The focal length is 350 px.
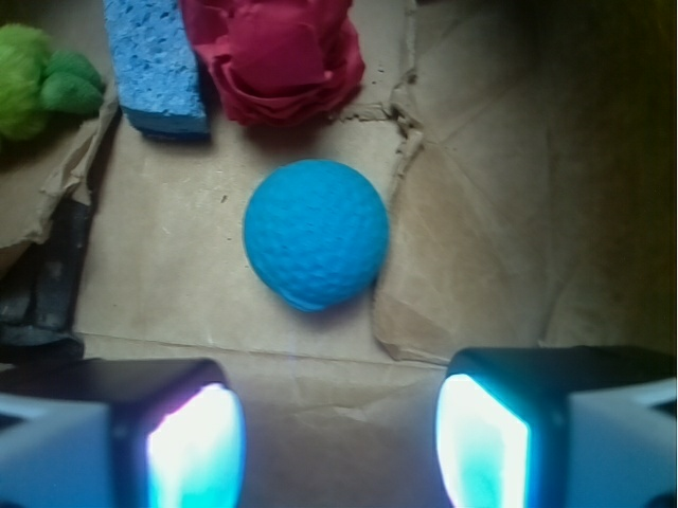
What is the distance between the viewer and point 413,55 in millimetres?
114

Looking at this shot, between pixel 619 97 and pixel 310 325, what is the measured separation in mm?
123

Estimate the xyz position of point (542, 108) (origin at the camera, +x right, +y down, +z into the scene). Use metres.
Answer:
(0.078, -0.053, 0.118)

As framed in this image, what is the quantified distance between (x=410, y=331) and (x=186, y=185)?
3.51 inches

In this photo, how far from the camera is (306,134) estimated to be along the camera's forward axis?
123 millimetres

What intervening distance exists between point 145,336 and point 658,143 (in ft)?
0.552

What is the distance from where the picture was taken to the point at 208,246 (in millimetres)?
118

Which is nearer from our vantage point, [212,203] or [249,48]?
[249,48]

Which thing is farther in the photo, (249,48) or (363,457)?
(363,457)

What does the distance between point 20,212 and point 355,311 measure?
12.2cm

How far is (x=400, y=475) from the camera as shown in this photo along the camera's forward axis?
10.3 centimetres

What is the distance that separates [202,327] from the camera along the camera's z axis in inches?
4.47

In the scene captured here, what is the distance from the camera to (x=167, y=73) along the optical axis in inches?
4.04

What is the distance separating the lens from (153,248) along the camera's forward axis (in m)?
0.117

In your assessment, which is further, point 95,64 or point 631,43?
point 95,64

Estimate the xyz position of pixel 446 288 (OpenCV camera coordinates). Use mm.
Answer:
(39, 9, 109)

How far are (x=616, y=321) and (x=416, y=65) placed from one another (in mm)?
102

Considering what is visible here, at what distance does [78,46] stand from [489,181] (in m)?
0.162

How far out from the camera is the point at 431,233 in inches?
4.40

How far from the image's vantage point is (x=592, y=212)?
0.350 feet

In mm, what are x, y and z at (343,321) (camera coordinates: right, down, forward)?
(7, 20, 113)
